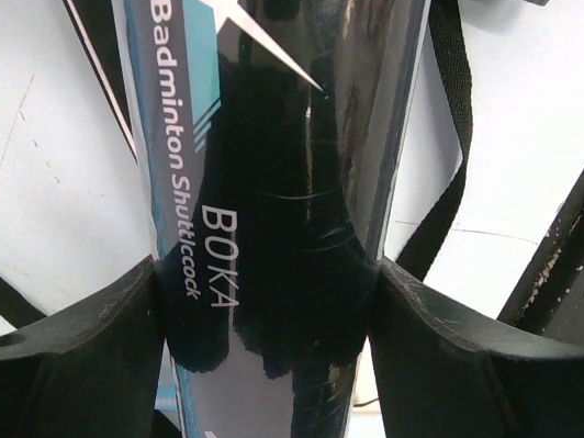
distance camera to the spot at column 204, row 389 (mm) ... 121
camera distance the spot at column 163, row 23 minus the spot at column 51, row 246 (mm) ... -179
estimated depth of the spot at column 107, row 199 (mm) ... 256
